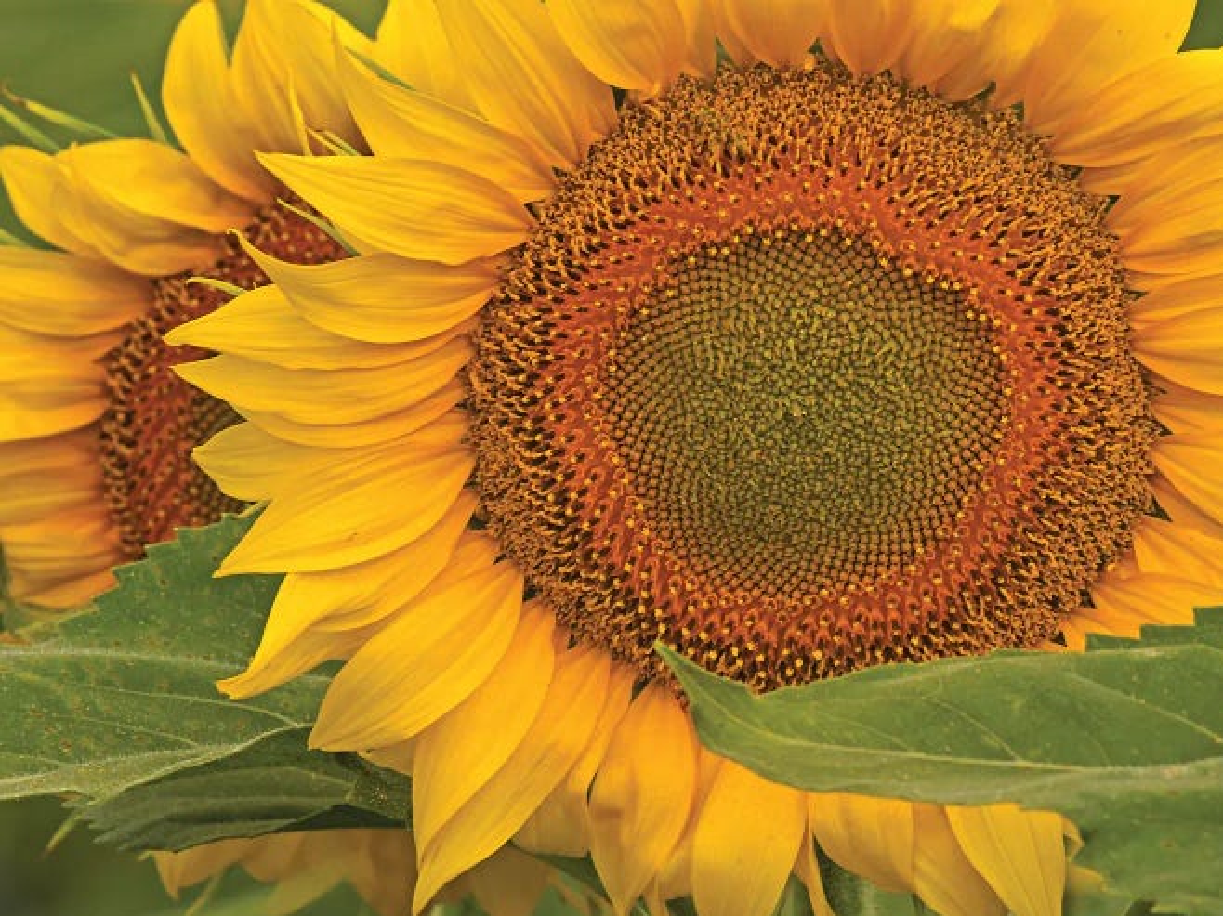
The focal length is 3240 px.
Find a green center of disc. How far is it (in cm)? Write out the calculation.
Position in the image: (802, 411)
Edges: (608, 415), (1006, 407)
Span in pixels = sqrt((1006 - 608)^2 + (415 - 407)^2) = 398 px
Actual span: about 8.7 cm
Distance = focal length * actual span / span in pixels = 3240 * 8.7 / 398 = 70.8 cm
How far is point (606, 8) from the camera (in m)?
0.684
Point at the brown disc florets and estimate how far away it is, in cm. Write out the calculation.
Position in the image: (811, 385)
Edges: (476, 396), (1140, 374)
Span in pixels = sqrt((1140 - 476)^2 + (396 - 374)^2) = 664 px
Actual span: about 14.7 cm
Distance = focal length * actual span / span in pixels = 3240 * 14.7 / 664 = 71.7 cm
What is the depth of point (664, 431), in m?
0.709
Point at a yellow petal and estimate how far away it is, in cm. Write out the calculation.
Position in the image: (328, 387)
Edges: (186, 379), (454, 379)
Span in pixels = 454 - 186 = 268 px
Actual span: about 5.8 cm
Distance = focal length * actual span / span in pixels = 3240 * 5.8 / 268 = 70.1 cm
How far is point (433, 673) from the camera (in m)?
0.702
